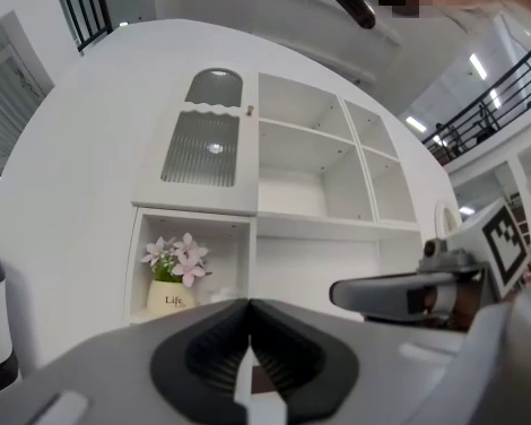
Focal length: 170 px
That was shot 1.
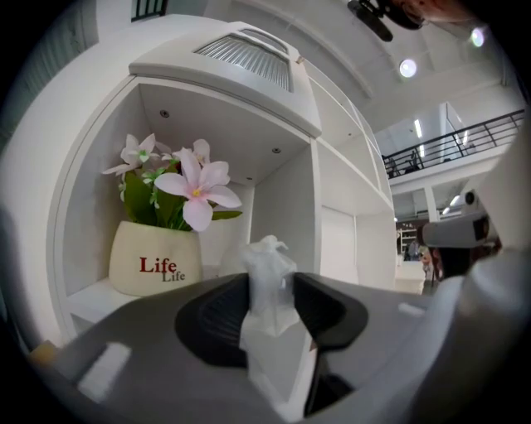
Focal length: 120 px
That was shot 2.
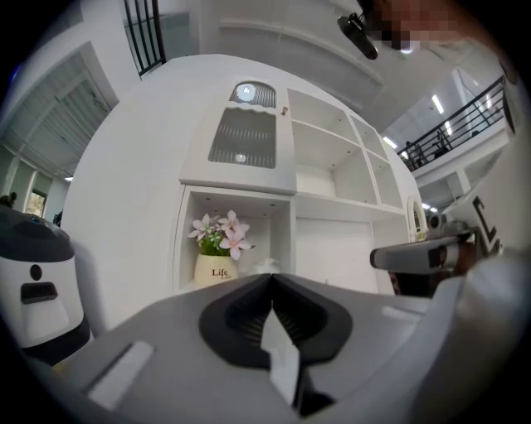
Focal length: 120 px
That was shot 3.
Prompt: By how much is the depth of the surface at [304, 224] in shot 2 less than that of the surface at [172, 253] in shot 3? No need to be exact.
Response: 6 centimeters

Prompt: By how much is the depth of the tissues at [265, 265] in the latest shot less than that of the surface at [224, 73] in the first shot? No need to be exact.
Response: 26 centimeters

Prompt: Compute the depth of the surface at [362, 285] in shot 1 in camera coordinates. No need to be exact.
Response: Roughly 13 centimeters

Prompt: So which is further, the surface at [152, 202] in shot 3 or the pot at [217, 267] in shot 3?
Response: The surface at [152, 202] in shot 3

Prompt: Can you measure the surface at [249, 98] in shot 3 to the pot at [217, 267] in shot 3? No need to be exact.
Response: Roughly 60 centimeters

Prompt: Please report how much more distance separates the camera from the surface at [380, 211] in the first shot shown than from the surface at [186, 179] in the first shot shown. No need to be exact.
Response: Roughly 43 centimeters

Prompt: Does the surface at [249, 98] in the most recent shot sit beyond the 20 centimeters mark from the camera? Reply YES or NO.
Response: YES

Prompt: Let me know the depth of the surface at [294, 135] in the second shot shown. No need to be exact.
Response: Roughly 17 centimeters

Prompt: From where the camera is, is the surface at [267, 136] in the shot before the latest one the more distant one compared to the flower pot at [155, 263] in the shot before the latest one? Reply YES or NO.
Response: YES

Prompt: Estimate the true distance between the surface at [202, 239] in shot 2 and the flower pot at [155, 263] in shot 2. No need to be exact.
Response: Roughly 18 centimeters

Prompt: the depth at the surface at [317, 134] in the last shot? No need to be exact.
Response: Roughly 48 centimeters

